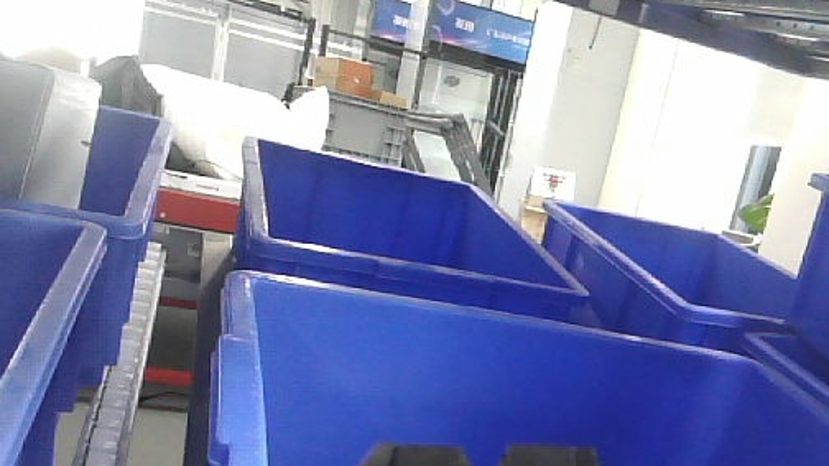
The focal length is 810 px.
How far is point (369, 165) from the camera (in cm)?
118.4
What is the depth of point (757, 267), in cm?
119.2
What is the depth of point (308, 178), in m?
1.160
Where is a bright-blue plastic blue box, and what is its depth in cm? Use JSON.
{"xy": [331, 218], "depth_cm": 117.3}
